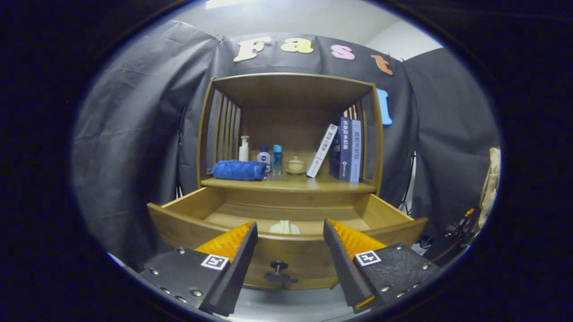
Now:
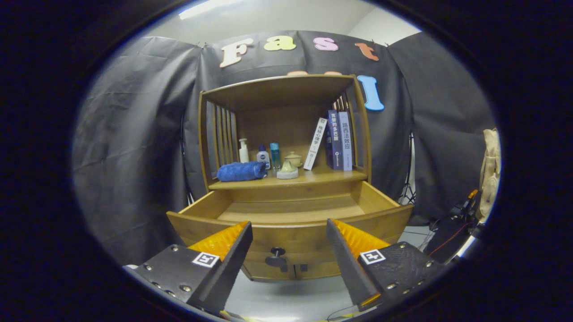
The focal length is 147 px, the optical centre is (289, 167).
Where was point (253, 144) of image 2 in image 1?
[255, 144]
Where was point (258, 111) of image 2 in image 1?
[266, 110]
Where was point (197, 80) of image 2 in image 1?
[207, 71]
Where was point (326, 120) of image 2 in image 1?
[336, 127]
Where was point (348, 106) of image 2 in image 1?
[361, 115]
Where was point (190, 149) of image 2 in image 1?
[188, 140]
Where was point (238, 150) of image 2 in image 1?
[238, 148]
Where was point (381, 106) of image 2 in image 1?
[390, 121]
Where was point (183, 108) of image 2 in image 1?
[188, 98]
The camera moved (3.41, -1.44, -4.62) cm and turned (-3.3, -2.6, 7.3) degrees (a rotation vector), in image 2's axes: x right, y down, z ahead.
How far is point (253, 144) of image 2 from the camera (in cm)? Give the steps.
Same point in image 1: (255, 144)
Lens distortion: small
Without the rotation = (255, 144) rotated by (3.3, 2.6, -7.3) degrees = (258, 140)
Parallax in x = 258 - 253 = 5 px, too small to triangulate
Depth by eye ≈ 77.7 cm
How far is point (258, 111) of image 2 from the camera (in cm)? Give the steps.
Same point in image 1: (266, 110)
Lens distortion: too large to triangulate
Depth by eye ≈ 75.0 cm
